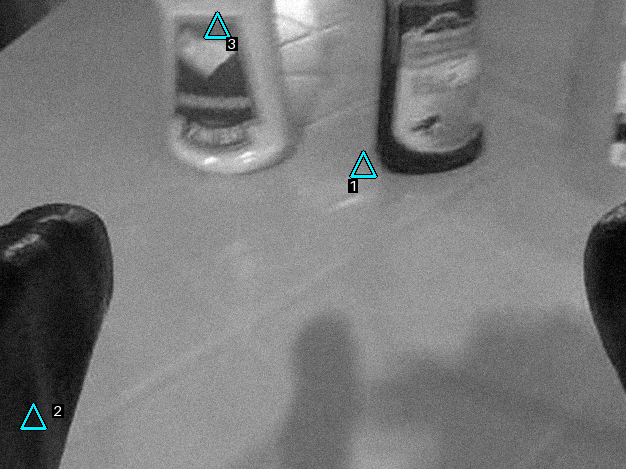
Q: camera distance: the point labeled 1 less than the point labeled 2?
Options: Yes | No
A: No
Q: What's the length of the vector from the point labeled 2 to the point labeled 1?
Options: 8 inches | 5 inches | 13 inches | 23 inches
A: 13 inches
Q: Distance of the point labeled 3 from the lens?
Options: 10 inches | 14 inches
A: 14 inches
